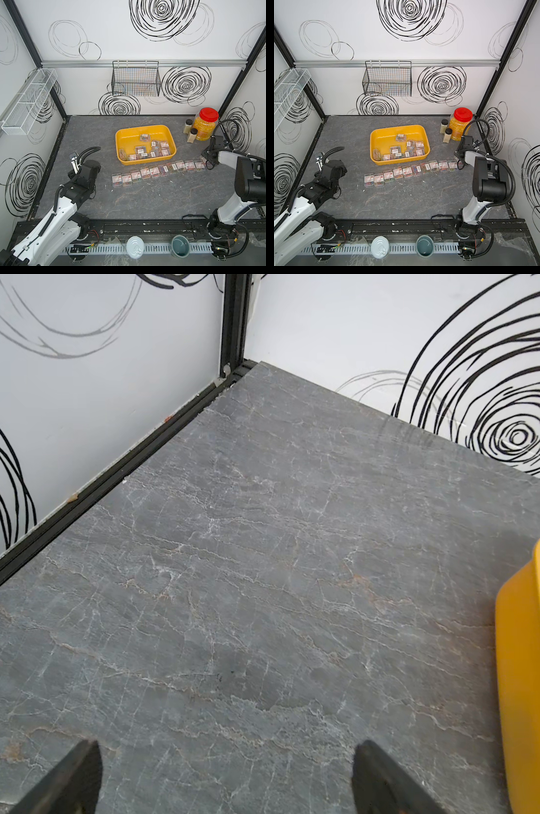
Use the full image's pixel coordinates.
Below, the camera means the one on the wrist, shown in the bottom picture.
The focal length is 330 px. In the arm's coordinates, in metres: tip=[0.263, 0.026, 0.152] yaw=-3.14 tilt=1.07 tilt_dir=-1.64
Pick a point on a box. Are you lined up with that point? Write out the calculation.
Box: at (524, 648)
Where the gripper would land, going straight down: (201, 781)
Error right in the image ≈ 0.226 m
Error up in the image ≈ 0.074 m
Image right, in the arm's axes = (cos(yaw), sin(yaw)) = (cos(-3.14), sin(-3.14)) = (-1.000, -0.002)
Image up, in the arm's axes = (-sin(yaw), cos(yaw)) = (0.002, -1.000)
Move = error right · image right + error up · image up = 0.226 · (-1.000, -0.002) + 0.074 · (0.002, -1.000) = (-0.226, -0.074) m
Goal = tip + move = (0.263, 0.026) + (-0.226, -0.074) = (0.037, -0.048) m
Distance to move = √((-0.226)² + (-0.074)²) = 0.238 m
Lined up (within 0.02 m)? 0.238 ≥ 0.02, so no
